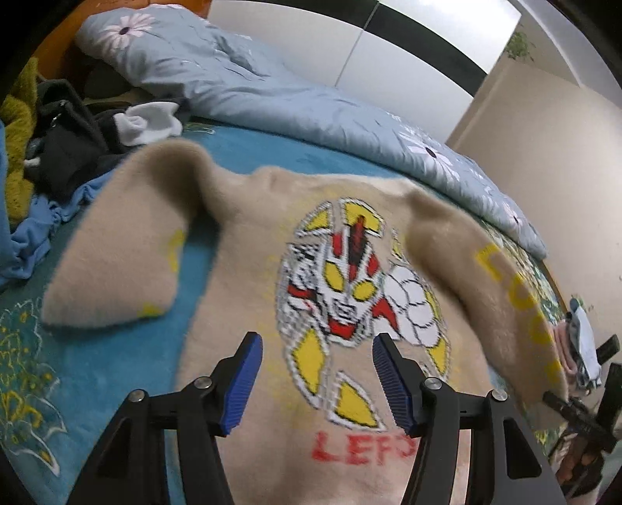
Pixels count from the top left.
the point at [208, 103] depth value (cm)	37.7
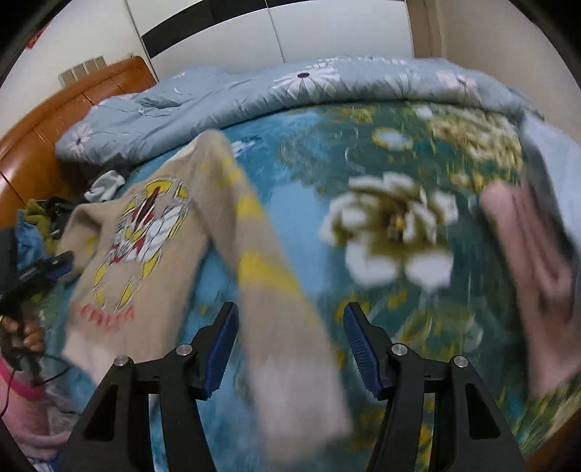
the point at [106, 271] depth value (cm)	28.4
